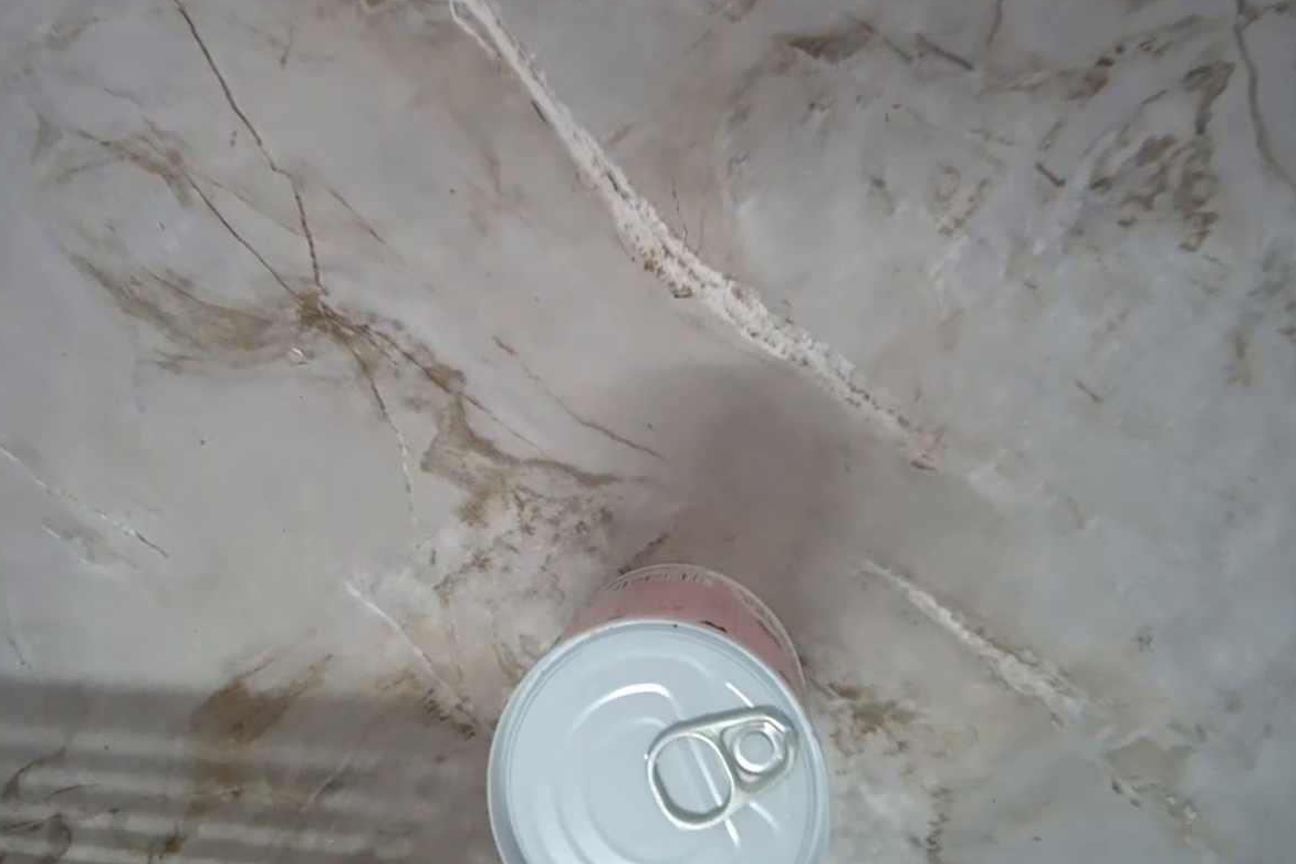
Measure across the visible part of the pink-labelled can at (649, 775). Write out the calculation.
Real size ≈ 7.4 cm
Edges: (491, 816), (813, 733)
Apparent size = √((813 - 491)² + (816 - 733)²) = 333 px
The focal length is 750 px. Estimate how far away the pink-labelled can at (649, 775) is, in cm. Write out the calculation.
Distance from the camera = focal length · real size / apparent size = 750 · 7.4 / 333 = 16.7 cm
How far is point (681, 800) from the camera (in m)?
0.16
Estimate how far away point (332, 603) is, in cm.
23.6
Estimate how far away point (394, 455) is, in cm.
22.9
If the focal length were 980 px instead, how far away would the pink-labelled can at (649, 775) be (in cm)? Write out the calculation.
Distance from the camera = focal length · real size / apparent size = 980 · 7.4 / 333 = 21.8 cm
